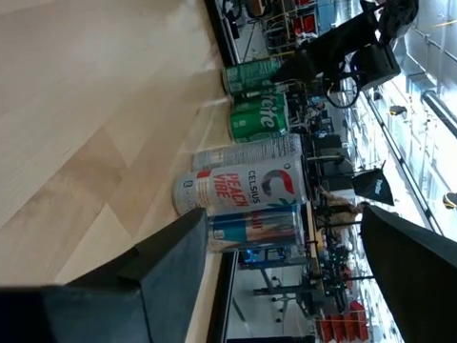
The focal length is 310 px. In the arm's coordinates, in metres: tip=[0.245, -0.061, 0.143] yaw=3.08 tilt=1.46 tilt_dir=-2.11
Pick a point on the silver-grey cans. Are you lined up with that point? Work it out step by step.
Silver-grey cans: pixel (245, 186)
Spot straight below the gripper: left of the image
Error right in the image ≈ 0.168 m
Error up in the image ≈ 0.159 m
Image right, in the arm's axes = (cos(yaw), sin(yaw)) = (cos(3.08), sin(3.08)) = (-0.998, 0.062)
Image up, in the arm's axes = (-sin(yaw), cos(yaw)) = (-0.062, -0.998)
Move = error right · image right + error up · image up = 0.168 · (-0.998, 0.062) + 0.159 · (-0.062, -0.998) = (-0.178, -0.148) m
New position = tip + move = (0.245, -0.061) + (-0.178, -0.148) = (0.067, -0.209) m
Length of the move = √((-0.178)² + (-0.148)²) = 0.231 m
Lined up (within 0.02 m)? 0.231 ≥ 0.02, so no
